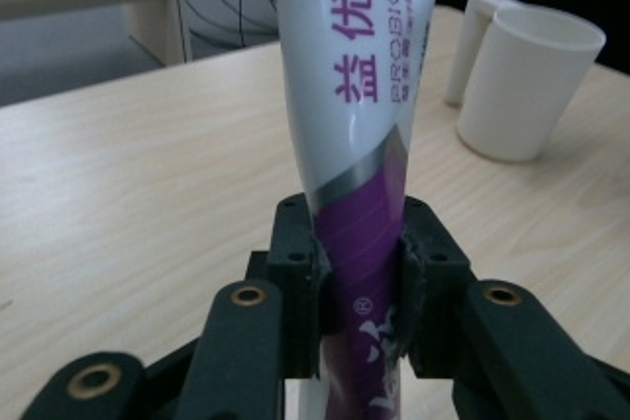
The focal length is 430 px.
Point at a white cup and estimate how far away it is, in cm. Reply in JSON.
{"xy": [542, 46], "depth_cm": 27.1}
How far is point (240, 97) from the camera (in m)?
0.38
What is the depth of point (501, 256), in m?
0.26
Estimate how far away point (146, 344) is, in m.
0.20
